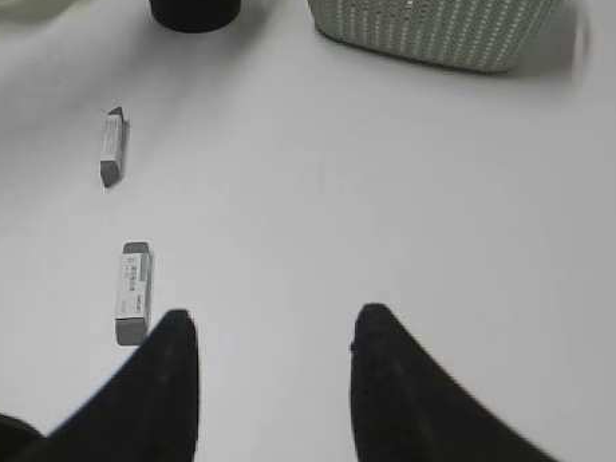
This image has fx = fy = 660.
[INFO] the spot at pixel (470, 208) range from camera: 41.6 cm.
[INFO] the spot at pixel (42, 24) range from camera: 50.8 cm.
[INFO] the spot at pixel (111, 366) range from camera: 34.2 cm.
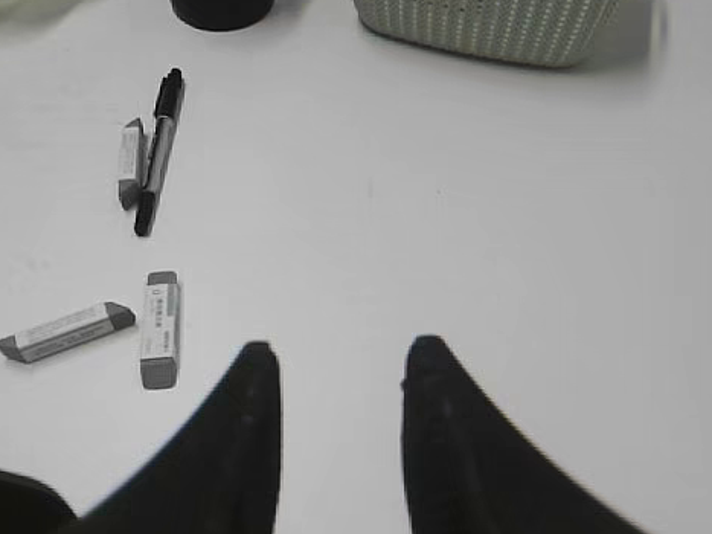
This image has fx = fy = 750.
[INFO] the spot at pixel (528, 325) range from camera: 37.6 cm.
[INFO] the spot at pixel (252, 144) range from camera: 44.8 cm.
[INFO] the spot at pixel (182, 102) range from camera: 46.8 cm.
